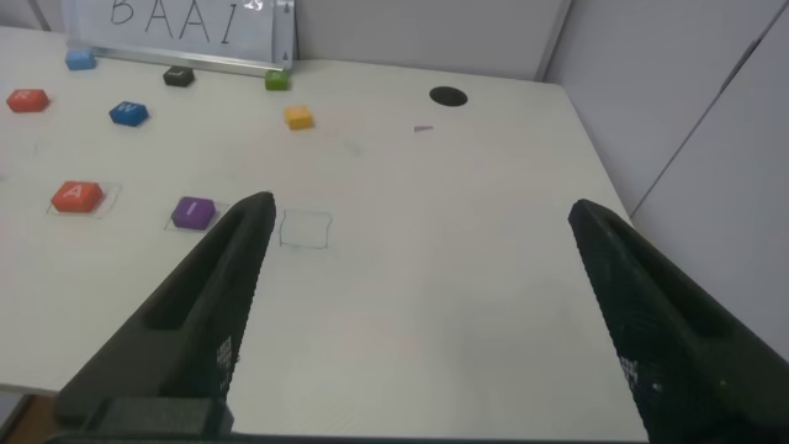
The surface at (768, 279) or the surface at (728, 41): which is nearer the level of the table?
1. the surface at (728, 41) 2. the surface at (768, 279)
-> 2
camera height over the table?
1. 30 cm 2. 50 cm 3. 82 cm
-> 1
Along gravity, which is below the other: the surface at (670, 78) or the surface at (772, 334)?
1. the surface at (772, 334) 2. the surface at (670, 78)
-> 1
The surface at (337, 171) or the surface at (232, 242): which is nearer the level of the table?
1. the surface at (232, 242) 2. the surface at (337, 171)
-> 2
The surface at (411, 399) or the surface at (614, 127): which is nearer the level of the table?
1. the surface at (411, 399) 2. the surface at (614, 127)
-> 1
